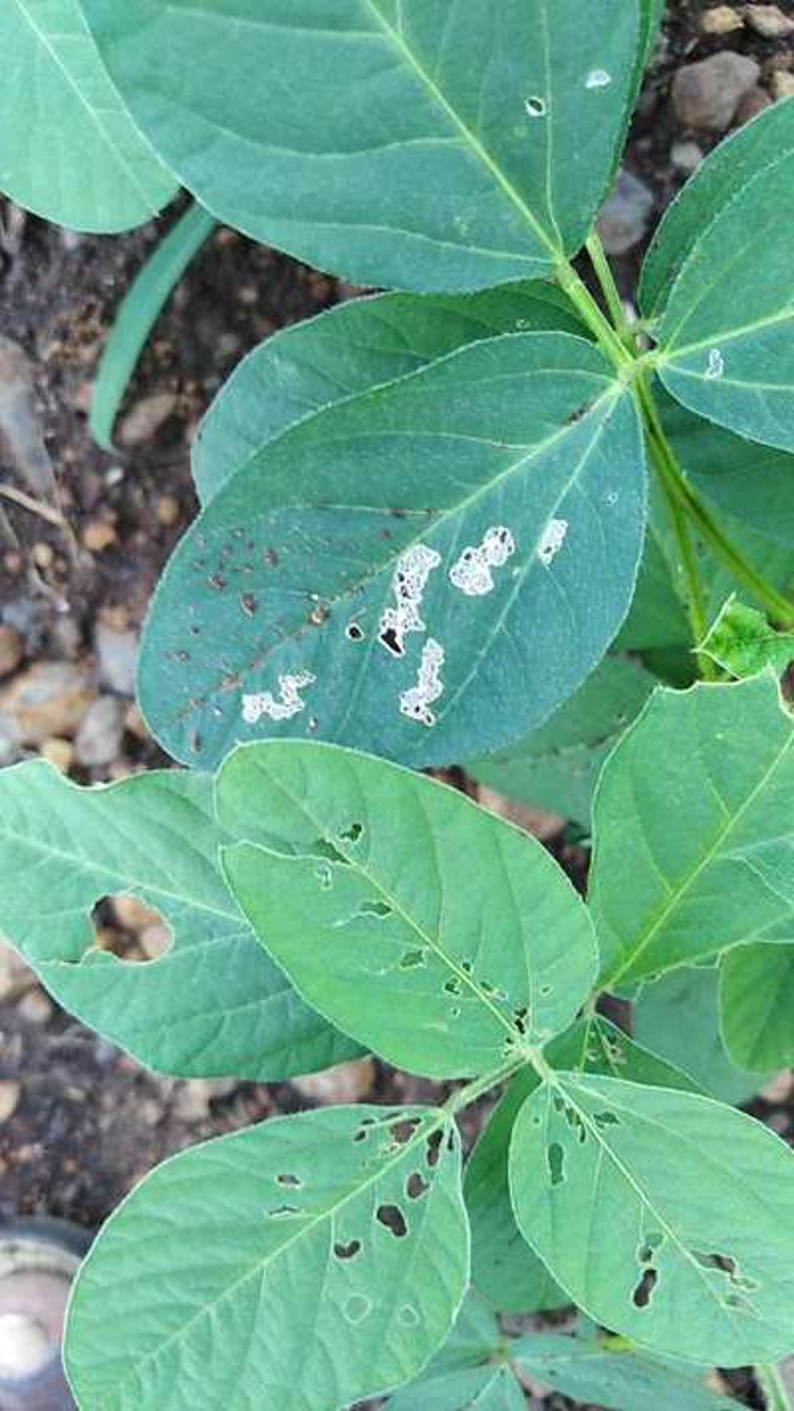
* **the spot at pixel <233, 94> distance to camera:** 276 millimetres
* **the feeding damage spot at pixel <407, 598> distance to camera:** 300 millimetres
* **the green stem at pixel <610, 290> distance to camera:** 306 millimetres
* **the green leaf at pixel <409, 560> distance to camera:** 299 millimetres
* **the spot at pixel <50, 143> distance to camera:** 331 millimetres
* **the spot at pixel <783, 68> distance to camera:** 441 millimetres
